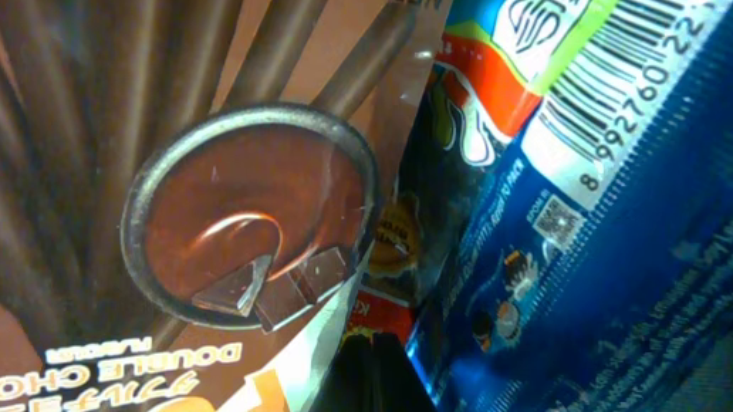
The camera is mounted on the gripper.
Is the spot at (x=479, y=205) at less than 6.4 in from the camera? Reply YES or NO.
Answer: YES.
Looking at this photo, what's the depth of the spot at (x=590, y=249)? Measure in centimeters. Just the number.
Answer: 6.1
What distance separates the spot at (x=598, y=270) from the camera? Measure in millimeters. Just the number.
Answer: 61
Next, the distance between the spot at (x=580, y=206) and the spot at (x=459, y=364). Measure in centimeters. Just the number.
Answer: 3.9
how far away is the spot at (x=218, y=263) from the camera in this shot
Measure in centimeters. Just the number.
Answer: 7.2
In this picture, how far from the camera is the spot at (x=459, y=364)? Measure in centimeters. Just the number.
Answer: 8.4
